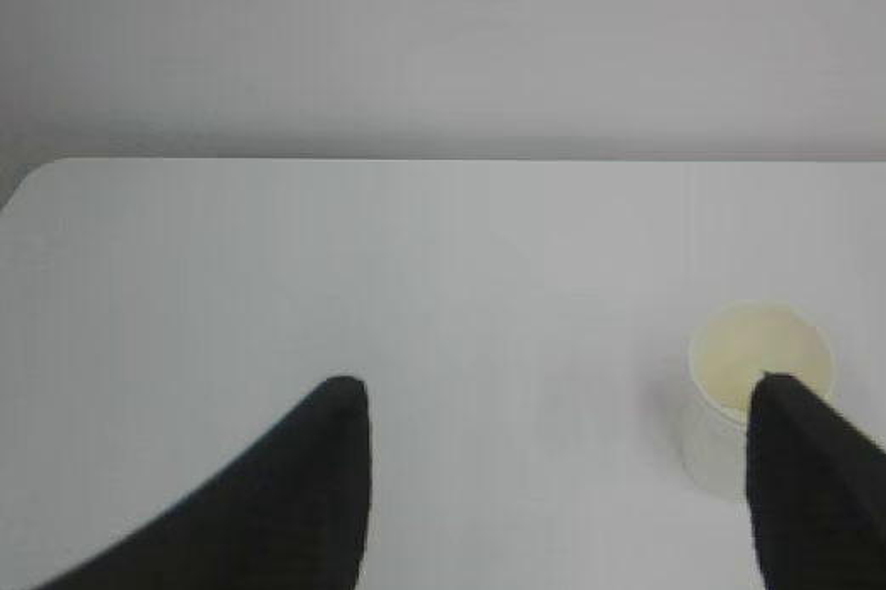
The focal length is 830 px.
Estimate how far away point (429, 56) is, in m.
0.596
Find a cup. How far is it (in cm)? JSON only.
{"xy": [754, 339], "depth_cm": 42.9}
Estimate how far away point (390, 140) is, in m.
0.655
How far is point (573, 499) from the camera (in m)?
0.430
